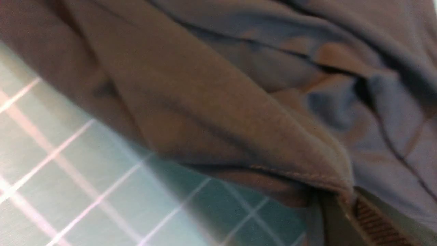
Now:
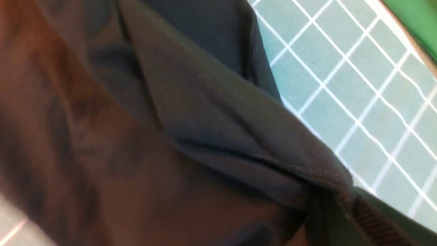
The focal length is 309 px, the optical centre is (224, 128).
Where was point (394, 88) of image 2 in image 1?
out of view
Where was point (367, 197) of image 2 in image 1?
on the gripper
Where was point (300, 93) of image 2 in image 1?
out of view
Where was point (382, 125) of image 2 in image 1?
out of view
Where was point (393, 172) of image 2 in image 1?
out of view
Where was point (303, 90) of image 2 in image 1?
out of view
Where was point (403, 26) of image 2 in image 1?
out of view
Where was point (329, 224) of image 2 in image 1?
on the gripper
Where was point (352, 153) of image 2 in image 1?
out of view
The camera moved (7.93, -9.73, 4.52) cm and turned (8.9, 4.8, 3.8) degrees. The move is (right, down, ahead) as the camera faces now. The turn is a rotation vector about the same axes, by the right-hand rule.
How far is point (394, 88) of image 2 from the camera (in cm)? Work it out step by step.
Match in image 1: out of view, so can't triangulate
Depth by eye ~ 32.0 cm
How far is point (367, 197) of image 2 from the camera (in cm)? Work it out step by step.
Match in image 1: it moves with the camera, so can't triangulate
Depth by eye ~ 9.7 cm
